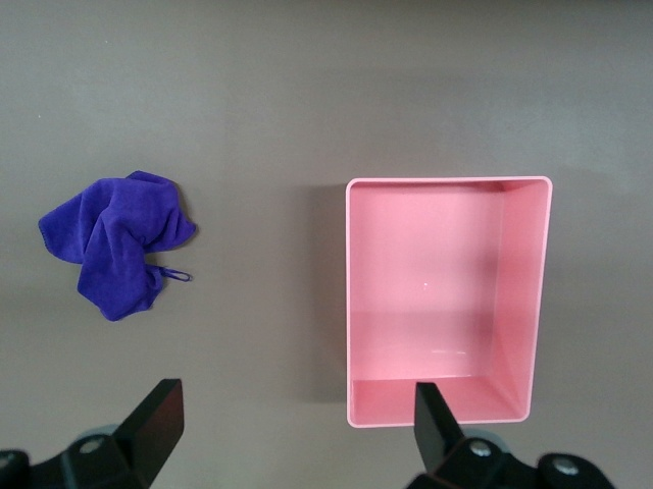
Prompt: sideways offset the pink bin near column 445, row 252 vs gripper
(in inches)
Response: right by 7.1 in

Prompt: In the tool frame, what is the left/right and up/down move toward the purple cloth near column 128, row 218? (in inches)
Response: left by 9.7 in / up by 2.2 in

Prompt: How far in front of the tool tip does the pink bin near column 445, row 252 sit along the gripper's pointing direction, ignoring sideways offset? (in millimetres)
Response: 401 mm

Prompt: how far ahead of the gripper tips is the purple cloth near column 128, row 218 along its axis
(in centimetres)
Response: 35.5 cm

